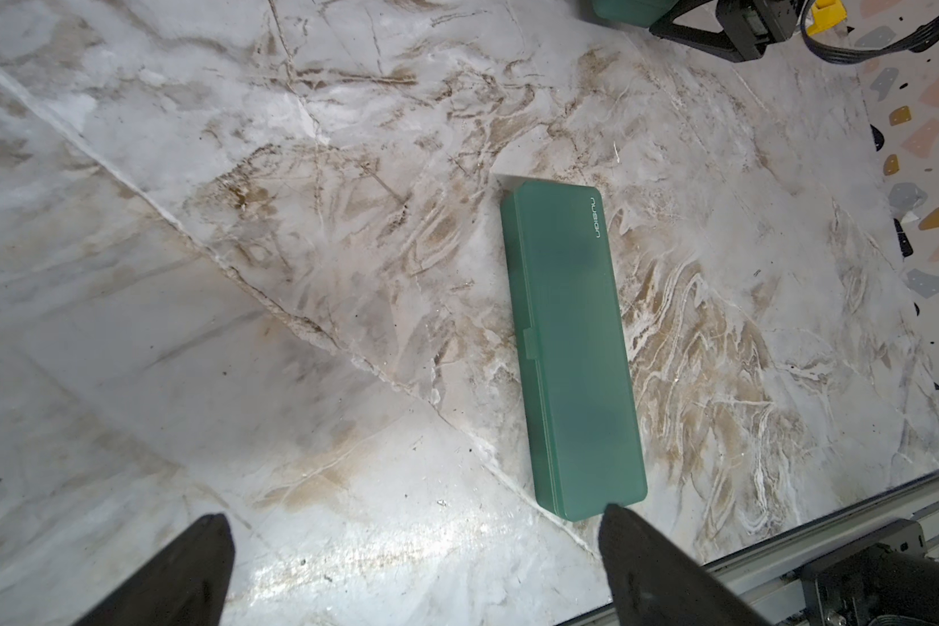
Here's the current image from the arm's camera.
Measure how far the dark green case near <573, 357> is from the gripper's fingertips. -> Roughly 17.0 cm
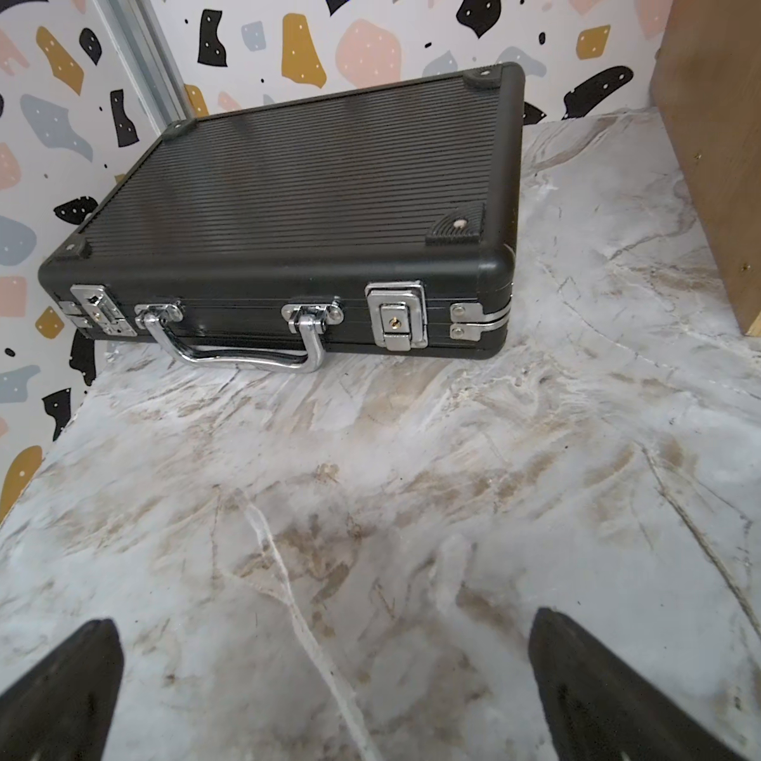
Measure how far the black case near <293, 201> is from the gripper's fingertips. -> Roughly 22.0 cm
